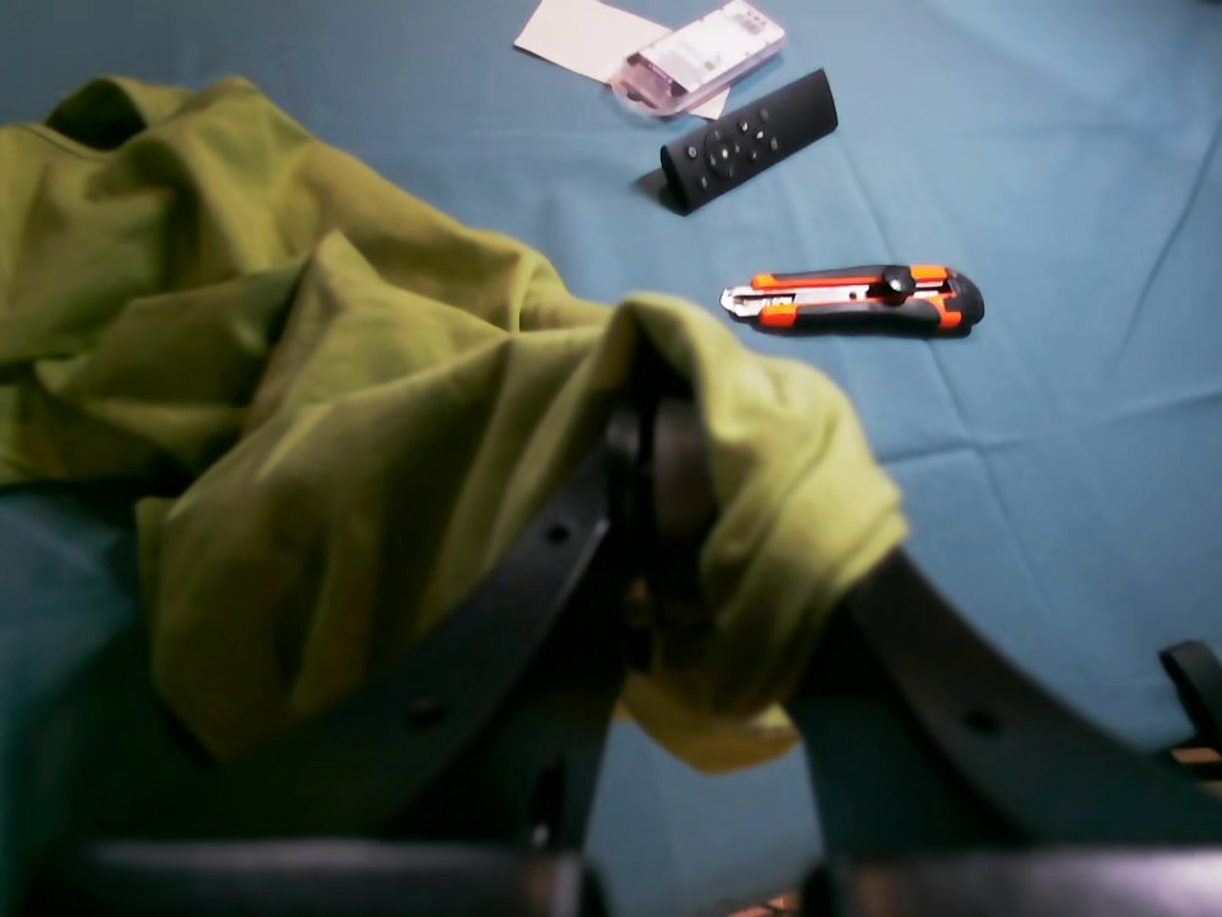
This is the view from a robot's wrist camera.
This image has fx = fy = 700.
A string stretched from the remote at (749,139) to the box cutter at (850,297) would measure 0.124 metres.
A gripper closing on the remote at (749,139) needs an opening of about 0.039 metres.
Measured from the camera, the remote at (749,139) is 0.437 metres away.
